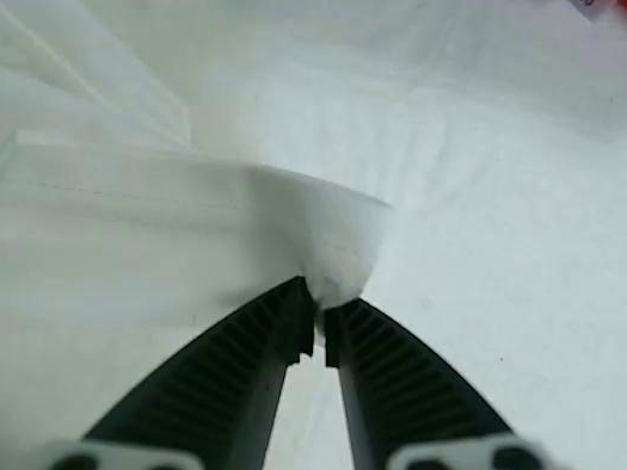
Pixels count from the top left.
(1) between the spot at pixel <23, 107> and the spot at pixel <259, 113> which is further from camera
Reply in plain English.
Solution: Comparing the spot at pixel <259, 113> and the spot at pixel <23, 107>, the more distant object is the spot at pixel <259, 113>.
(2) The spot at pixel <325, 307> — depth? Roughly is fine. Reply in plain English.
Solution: The depth of the spot at pixel <325, 307> is 117mm.
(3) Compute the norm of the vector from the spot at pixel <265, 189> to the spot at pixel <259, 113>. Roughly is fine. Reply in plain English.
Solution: The actual distance between the spot at pixel <265, 189> and the spot at pixel <259, 113> is close to 46mm.
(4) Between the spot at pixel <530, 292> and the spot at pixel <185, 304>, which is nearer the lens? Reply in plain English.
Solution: Of the spot at pixel <185, 304> and the spot at pixel <530, 292>, the one in front from the camera's view is the spot at pixel <185, 304>.
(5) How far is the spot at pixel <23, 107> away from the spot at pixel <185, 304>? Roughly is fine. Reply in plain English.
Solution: From the spot at pixel <23, 107> to the spot at pixel <185, 304> it is 67mm.
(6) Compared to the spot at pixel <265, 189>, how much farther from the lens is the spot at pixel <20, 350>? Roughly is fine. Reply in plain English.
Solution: The additional distance from the camera to the spot at pixel <20, 350>, beyond the spot at pixel <265, 189>, is 56mm.
